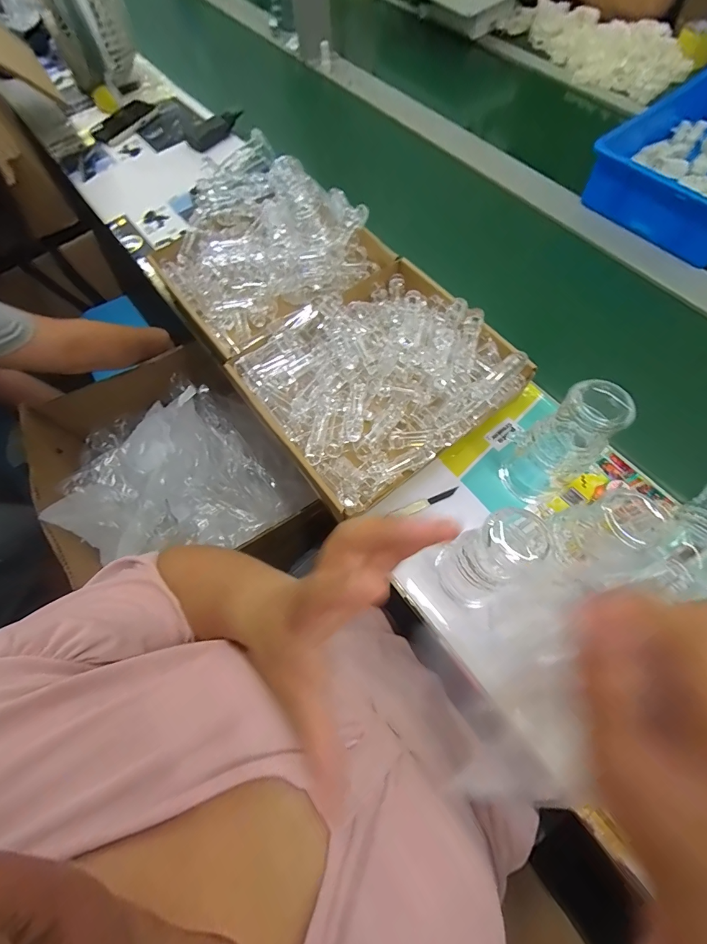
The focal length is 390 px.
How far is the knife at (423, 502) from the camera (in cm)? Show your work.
Edge pixels: (395, 516), (458, 488)
True size across the line of sight: about 8.6 cm
Size in pixels = sqrt((458 - 395)^2 + (516 - 488)^2) = 69 px
Depth = focal length * true size / size in pixels = 390 * 8.6 / 69 = 48.6 cm
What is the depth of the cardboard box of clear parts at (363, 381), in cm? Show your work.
Edge pixels: (298, 449), (477, 308)
True size across the line of sight: about 30.8 cm
Size in pixels = sqrt((477 - 298)^2 + (449 - 308)^2) = 228 px
Depth = focal length * true size / size in pixels = 390 * 30.8 / 228 = 52.7 cm
